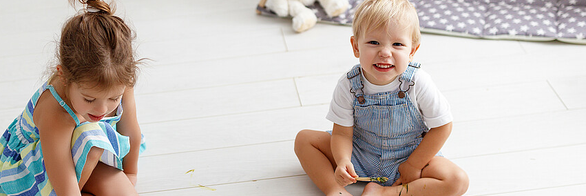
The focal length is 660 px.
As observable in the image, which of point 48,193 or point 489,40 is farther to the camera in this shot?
point 489,40

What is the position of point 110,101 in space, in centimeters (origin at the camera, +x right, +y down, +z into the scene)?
(-26, 1, 93)

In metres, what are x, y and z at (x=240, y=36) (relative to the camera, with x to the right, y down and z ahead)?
(-0.14, -0.16, 1.79)

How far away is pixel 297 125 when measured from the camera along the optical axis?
1422 millimetres

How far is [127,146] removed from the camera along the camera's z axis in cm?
117

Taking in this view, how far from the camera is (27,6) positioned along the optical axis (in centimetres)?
197

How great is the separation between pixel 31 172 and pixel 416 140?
0.68 metres

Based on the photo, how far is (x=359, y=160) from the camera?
124 cm

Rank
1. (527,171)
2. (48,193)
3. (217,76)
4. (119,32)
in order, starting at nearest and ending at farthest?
1. (119,32)
2. (48,193)
3. (527,171)
4. (217,76)

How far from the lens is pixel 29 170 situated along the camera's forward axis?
109cm

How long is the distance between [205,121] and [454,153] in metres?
0.52

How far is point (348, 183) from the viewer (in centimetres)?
113

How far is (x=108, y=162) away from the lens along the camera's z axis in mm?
1170

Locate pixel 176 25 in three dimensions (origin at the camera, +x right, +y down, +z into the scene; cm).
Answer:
(-33, -20, 185)

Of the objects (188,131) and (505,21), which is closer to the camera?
(188,131)

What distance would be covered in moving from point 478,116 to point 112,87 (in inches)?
33.2

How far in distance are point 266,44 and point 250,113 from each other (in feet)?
1.09

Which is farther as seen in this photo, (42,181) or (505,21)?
(505,21)

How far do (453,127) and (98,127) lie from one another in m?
0.74

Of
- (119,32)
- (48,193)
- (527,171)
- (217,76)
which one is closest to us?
(119,32)

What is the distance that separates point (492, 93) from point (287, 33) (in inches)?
22.0

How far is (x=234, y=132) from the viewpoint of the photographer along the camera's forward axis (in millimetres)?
1410

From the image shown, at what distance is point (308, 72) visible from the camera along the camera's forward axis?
5.31 feet
